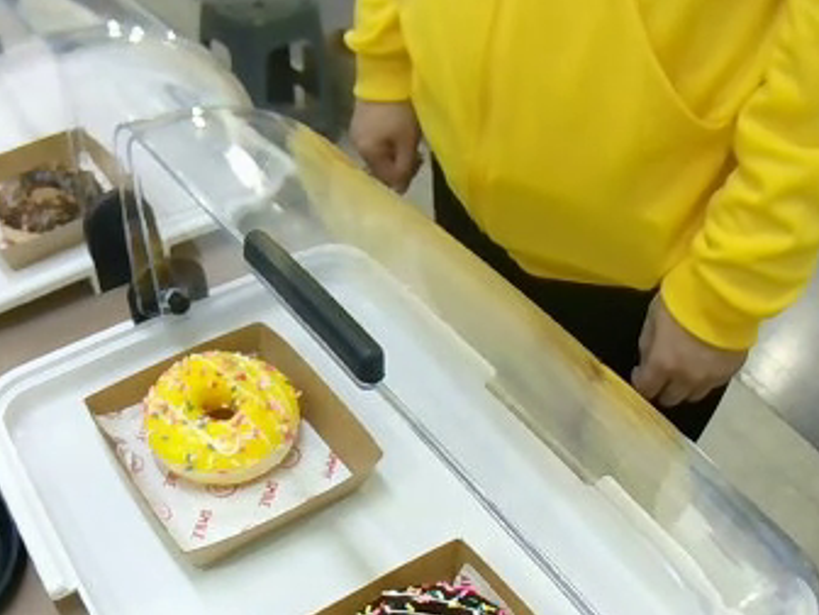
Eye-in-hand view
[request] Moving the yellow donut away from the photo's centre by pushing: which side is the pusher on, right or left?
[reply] right
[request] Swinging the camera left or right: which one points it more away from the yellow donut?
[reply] right
